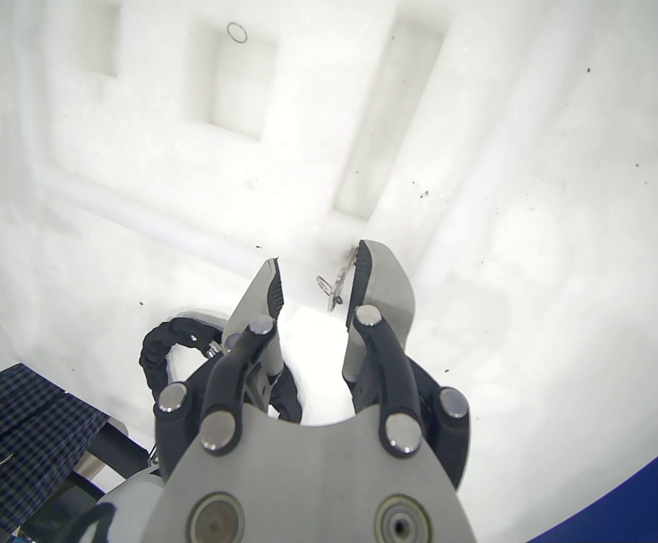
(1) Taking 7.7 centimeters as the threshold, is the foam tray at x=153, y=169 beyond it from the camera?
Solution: Yes.
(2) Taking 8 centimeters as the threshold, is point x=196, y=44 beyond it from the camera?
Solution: Yes.
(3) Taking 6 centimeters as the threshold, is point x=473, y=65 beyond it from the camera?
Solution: Yes.
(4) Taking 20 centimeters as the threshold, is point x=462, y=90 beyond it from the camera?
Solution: No.
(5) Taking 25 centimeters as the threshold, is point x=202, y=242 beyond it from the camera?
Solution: No.
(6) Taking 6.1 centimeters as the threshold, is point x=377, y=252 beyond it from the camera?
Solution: Yes.
